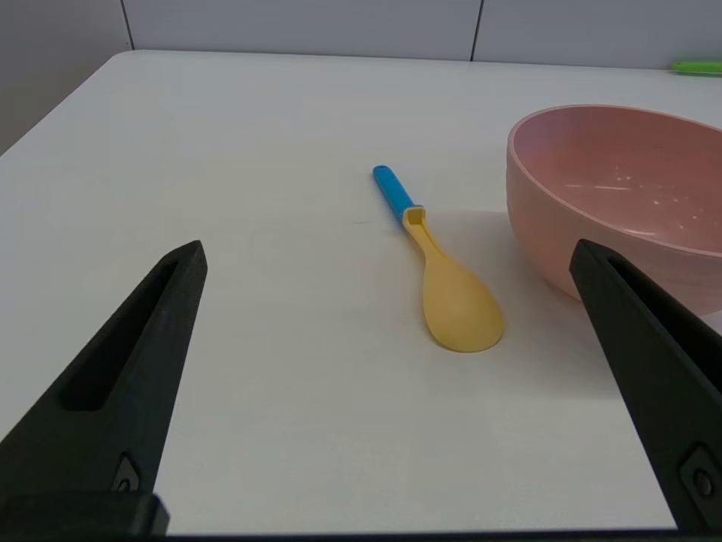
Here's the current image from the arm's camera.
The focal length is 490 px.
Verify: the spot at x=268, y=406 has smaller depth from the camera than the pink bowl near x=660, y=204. yep
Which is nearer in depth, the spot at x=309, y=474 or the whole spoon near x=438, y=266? the spot at x=309, y=474
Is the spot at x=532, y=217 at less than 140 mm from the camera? nope
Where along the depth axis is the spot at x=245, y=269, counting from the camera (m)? 0.281 m
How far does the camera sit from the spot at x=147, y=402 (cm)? 8.3 cm
